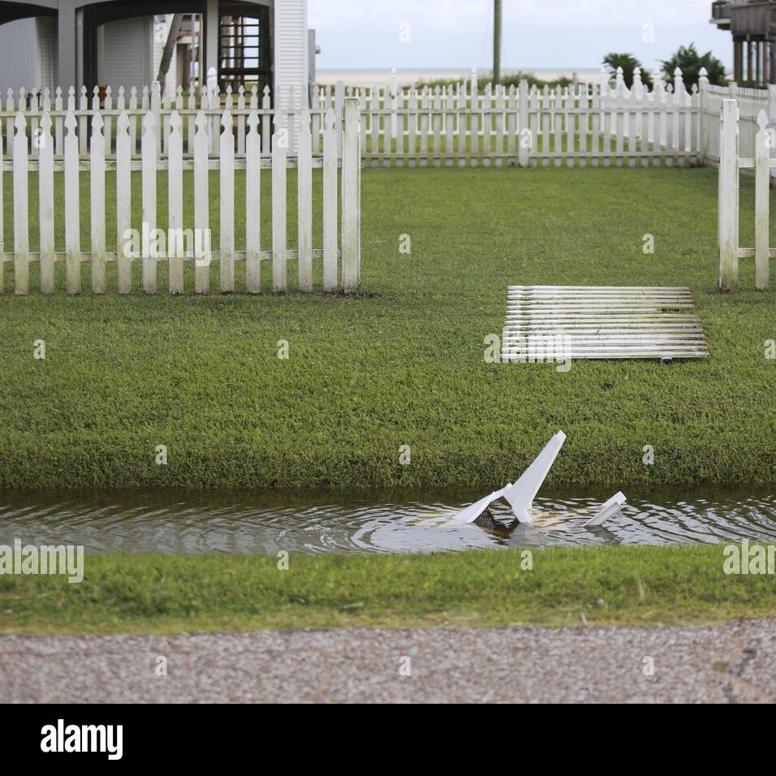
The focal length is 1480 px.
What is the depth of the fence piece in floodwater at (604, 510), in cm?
717.6
